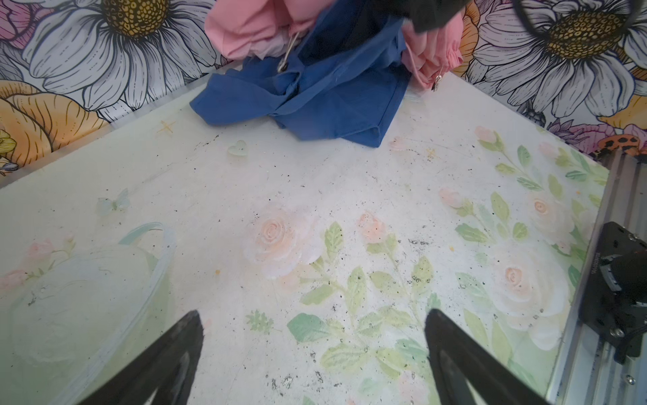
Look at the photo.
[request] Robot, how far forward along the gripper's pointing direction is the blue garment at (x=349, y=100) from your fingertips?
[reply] 42.3 cm
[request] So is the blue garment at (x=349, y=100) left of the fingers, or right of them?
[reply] right
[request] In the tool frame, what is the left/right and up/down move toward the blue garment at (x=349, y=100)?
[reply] 7.2 cm right and 4.3 cm up
